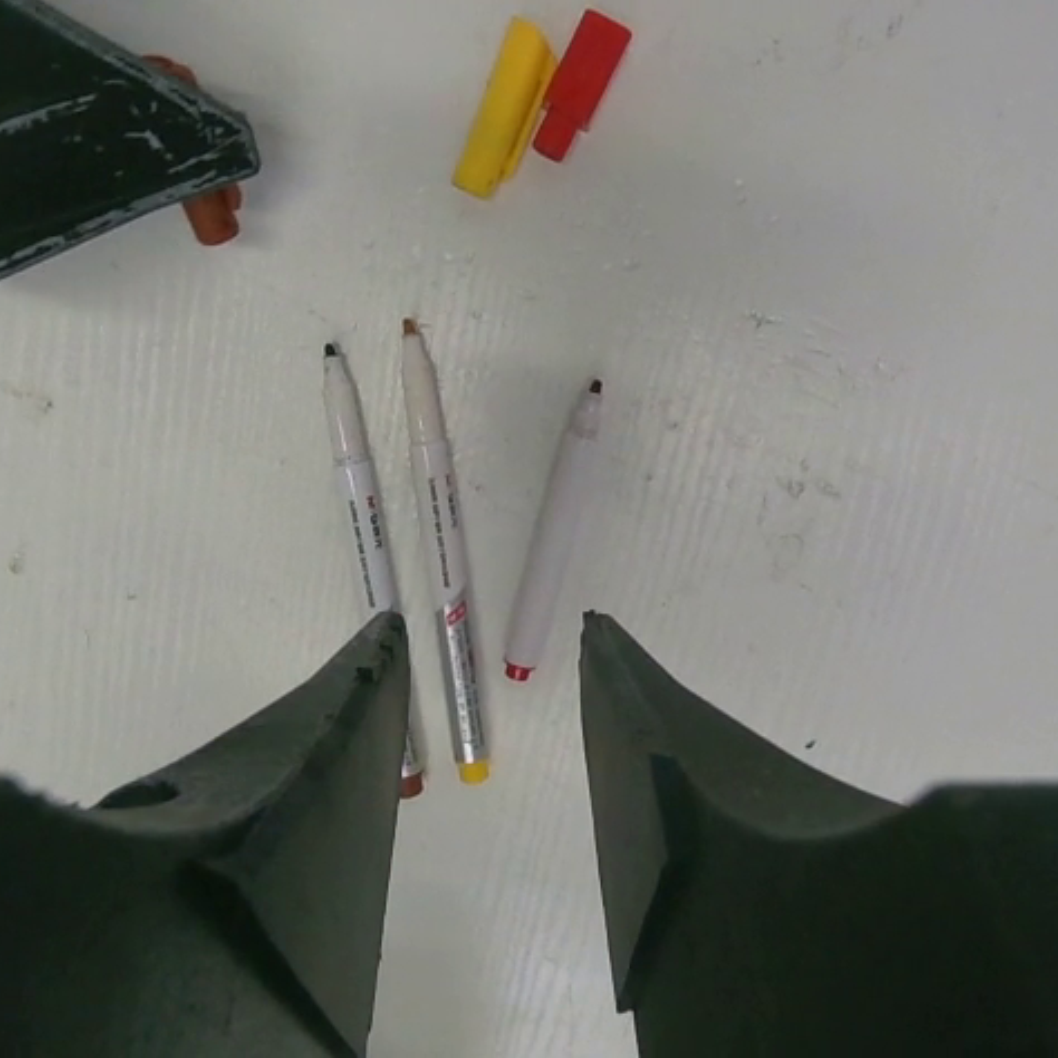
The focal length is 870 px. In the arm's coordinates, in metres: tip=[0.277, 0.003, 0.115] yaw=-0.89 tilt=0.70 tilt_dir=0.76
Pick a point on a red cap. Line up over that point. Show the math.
Red cap: pixel (601, 41)
Where the gripper would land: (521, 528)
Error right in the image ≈ 0.018 m
Error up in the image ≈ 0.123 m
Image right, in the arm's axes = (cos(yaw), sin(yaw)) = (cos(-0.89), sin(-0.89)) = (0.629, -0.777)
Image up, in the arm's axes = (-sin(yaw), cos(yaw)) = (0.777, 0.629)
Move = error right * image right + error up * image up = 0.018 * (0.629, -0.777) + 0.123 * (0.777, 0.629) = (0.107, 0.063) m
New position = tip + move = (0.277, 0.003) + (0.107, 0.063) = (0.384, 0.066) m
Length of the move = sqrt(0.107^2 + 0.063^2) = 0.124 m
Lined up before the move (within 0.02 m)? 0.124 >= 0.02, so no
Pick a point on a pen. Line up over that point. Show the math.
Pen: pixel (434, 467)
Where the gripper would land: (521, 528)
Error right in the image ≈ -0.024 m
Error up in the image ≈ 0.018 m
Image right, in the arm's axes = (cos(yaw), sin(yaw)) = (cos(-0.89), sin(-0.89)) = (0.629, -0.777)
Image up, in the arm's axes = (-sin(yaw), cos(yaw)) = (0.777, 0.629)
Move = error right * image right + error up * image up = -0.024 * (0.629, -0.777) + 0.018 * (0.777, 0.629) = (-0.001, 0.030) m
New position = tip + move = (0.277, 0.003) + (-0.001, 0.030) = (0.276, 0.033) m
Length of the move = sqrt((-0.001)^2 + 0.030^2) = 0.030 m
Lined up before the move (within 0.02 m)? 0.030 >= 0.02, so no
